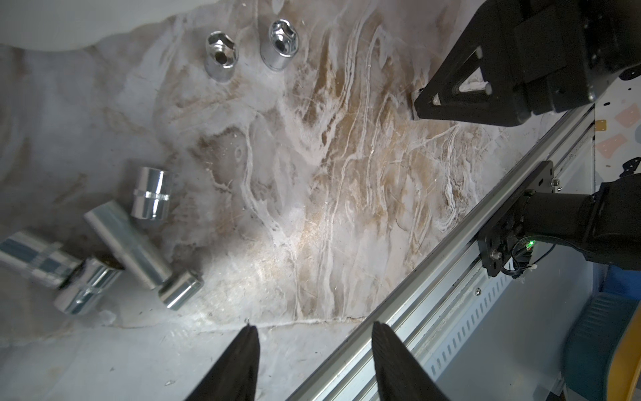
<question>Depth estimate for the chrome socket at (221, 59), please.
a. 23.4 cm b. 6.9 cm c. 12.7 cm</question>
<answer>c. 12.7 cm</answer>
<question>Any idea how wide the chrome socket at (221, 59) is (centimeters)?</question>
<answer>1.7 cm</answer>
